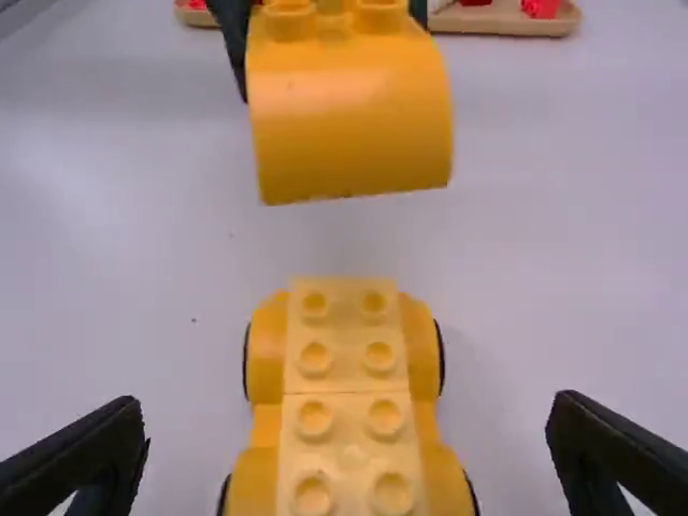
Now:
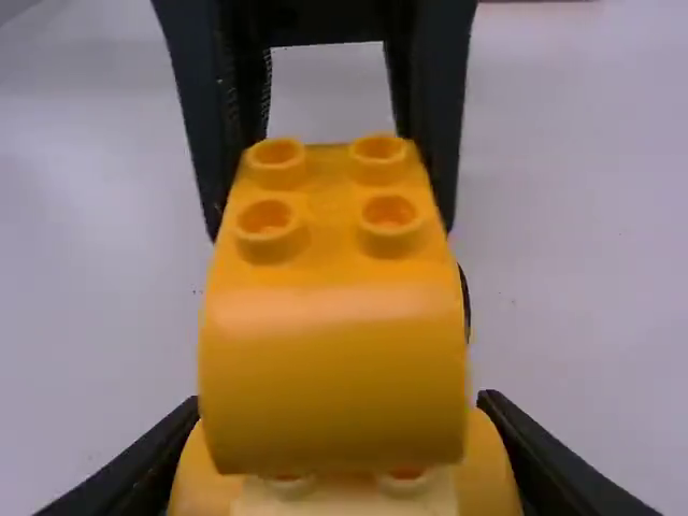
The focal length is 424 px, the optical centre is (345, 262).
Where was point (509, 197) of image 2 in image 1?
[468, 240]
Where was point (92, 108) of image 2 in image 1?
[100, 133]
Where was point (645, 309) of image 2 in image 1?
[568, 345]
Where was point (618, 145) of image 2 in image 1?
[567, 193]
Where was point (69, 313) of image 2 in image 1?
[90, 335]
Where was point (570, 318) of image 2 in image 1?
[507, 352]
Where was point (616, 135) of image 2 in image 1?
[567, 183]
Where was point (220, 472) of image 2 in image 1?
on the gripper
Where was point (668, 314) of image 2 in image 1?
[585, 350]
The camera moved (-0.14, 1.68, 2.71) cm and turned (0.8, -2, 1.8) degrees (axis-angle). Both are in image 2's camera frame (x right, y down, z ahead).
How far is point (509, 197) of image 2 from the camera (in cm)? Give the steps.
In image 1: (468, 240)
Lens distortion: small
Without the rotation = (468, 240) rotated by (-0.8, 2, -1.8) degrees = (483, 242)
Disparity in y = 242 - 197 = 45 px
Pixels from centre = 242 - 262 = -20 px
Depth = (focal length × move down - pixels from centre × move ahead) / disparity = (424 × 1.68 - (-20) × 2.71) / 45 = (712.32 - (-54.2)) / 45 = 766.52 / 45 = 17.0 cm
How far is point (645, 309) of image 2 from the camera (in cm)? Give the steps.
In image 1: (568, 345)
Lens distortion: small
Without the rotation = (568, 345) rotated by (-0.8, 2, -1.8) degrees = (591, 345)
Disparity in x = 591 - 645 = -54 px
Pixels from centre = 591 - 345 = 246 px
Depth = (focal length × move right - pixels from centre × move ahead) / disparity = (424 × (-0.14) - 246 × 2.71) / (-54) = (-59.36 - 666.66) / (-54) = -726.02 / (-54) = 13.4 cm
